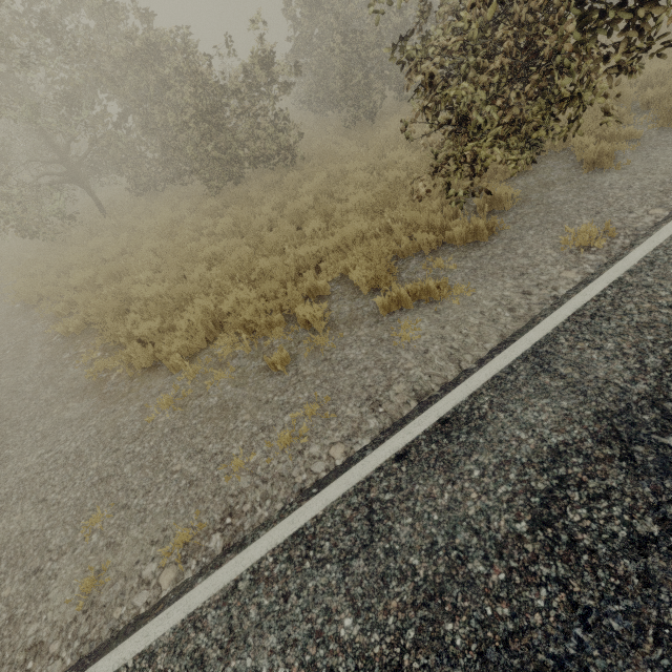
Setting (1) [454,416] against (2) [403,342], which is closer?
(1) [454,416]

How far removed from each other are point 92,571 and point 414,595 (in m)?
3.18

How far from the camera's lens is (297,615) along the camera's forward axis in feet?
8.40

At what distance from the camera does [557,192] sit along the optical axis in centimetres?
636

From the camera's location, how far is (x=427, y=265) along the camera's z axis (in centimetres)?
582

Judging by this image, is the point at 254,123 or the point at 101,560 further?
the point at 254,123

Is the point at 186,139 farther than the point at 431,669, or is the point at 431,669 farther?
the point at 186,139

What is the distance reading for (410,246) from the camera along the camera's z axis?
19.4 feet

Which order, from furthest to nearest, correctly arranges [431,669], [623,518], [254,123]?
1. [254,123]
2. [623,518]
3. [431,669]

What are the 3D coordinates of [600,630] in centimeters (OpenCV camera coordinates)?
(160, 179, 204)

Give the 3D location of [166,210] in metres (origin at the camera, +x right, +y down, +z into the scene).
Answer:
(-6.47, -4.79, 12.82)

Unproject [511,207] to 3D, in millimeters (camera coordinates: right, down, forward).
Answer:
(3368, -2463, 6434)

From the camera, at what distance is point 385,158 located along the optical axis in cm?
1101

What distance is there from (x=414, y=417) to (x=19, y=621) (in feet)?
14.6

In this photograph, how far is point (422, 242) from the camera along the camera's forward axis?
596 centimetres

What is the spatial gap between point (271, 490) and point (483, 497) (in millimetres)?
2082

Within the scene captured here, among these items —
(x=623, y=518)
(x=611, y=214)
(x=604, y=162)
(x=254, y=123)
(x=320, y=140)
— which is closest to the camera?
(x=623, y=518)

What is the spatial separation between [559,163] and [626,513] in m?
7.43

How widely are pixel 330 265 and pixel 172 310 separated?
140 inches

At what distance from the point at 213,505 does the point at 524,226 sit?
634 centimetres

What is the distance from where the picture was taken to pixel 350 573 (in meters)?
2.66
